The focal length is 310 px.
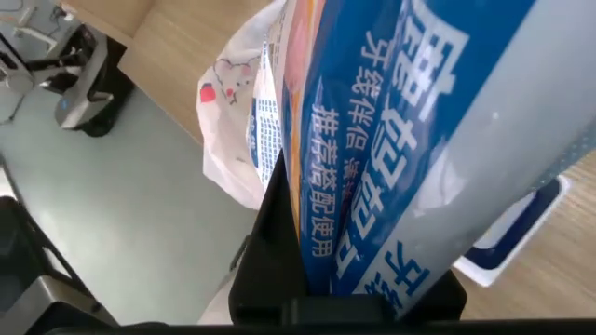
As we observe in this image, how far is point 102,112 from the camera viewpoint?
1.67 meters

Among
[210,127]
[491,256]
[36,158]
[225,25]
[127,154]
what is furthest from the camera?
[36,158]

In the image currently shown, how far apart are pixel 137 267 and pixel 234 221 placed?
23.38 inches

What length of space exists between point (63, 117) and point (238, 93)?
1.71 m

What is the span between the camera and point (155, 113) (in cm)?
168.5

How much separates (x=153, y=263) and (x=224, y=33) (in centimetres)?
128.3

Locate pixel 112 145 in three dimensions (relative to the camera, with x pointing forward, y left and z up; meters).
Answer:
(1.780, 1.085, 0.121)

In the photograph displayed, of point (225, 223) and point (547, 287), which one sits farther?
point (225, 223)

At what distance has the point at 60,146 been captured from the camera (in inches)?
79.47

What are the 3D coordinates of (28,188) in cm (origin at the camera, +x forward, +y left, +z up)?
(206.3, 183.4, -15.2)

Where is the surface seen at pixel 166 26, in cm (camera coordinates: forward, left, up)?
(59.6, 25.7, 27.4)

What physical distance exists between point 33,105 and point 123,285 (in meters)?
1.77

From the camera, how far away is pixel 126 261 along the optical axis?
4.975ft

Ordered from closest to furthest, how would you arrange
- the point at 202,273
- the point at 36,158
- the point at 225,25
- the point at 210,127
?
the point at 210,127, the point at 225,25, the point at 202,273, the point at 36,158

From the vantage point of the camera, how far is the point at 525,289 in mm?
267

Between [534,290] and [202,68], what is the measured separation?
1.727ft

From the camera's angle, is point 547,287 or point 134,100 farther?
point 134,100

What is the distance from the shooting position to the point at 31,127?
2.25 meters

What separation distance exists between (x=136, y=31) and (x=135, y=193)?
3.911 feet

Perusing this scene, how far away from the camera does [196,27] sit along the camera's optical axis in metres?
0.55

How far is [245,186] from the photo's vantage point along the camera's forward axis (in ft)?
1.10

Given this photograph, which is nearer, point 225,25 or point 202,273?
point 225,25

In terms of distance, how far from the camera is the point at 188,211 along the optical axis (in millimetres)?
1425
